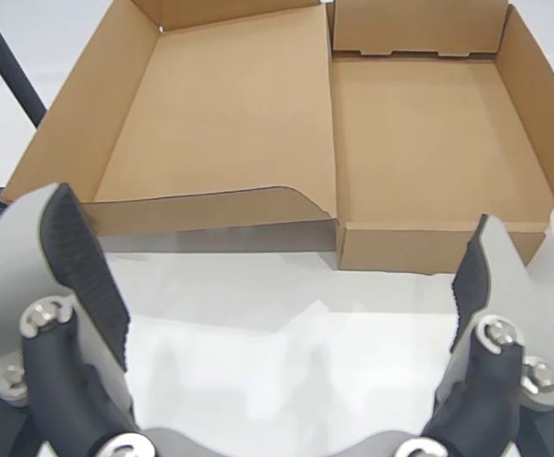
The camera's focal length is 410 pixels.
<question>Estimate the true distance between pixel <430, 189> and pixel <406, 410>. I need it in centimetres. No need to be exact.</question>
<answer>20 centimetres</answer>
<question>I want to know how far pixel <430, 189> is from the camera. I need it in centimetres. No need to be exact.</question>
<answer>39 centimetres</answer>
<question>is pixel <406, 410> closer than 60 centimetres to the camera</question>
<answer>yes</answer>
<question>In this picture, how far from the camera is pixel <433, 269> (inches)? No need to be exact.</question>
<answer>13 inches</answer>
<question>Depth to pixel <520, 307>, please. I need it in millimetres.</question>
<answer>91 millimetres</answer>
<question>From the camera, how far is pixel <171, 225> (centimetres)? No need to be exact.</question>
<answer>29 centimetres</answer>
